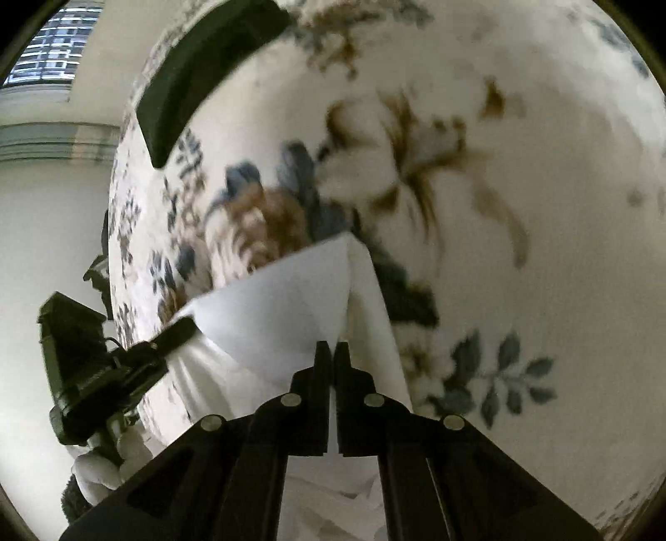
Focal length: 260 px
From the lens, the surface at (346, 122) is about 5.6 inches away.
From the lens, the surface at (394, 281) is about 5.1 inches away.
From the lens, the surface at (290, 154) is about 6.6 inches away.
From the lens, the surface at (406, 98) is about 4.6 inches away.
